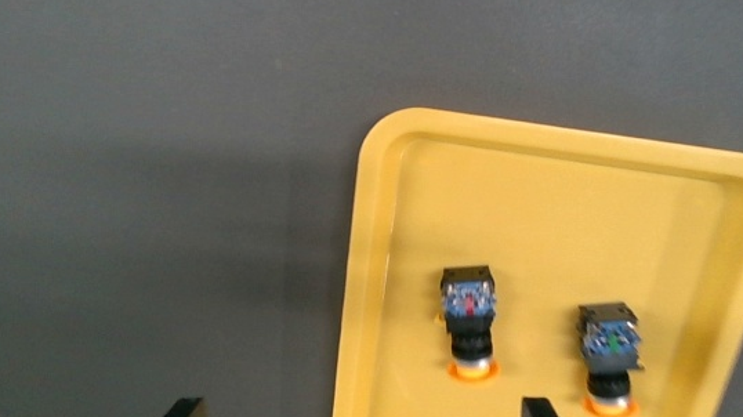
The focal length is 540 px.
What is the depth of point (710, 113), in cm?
33.4
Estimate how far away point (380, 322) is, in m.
0.40
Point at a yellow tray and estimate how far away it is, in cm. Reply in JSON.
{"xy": [576, 218], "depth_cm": 36.3}
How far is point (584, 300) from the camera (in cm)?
38.0
